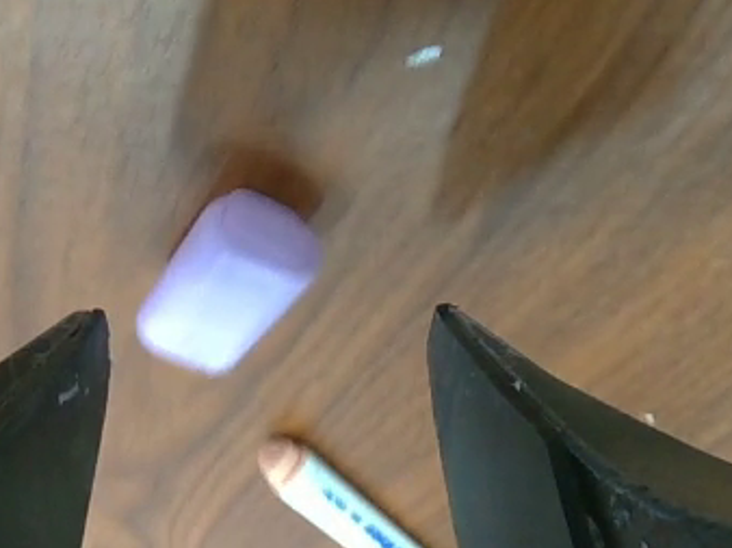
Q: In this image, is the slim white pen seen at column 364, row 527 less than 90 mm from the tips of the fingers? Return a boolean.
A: false
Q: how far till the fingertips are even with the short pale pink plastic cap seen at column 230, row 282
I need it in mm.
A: 7 mm
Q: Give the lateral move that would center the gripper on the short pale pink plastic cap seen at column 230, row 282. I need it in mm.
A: 6 mm left
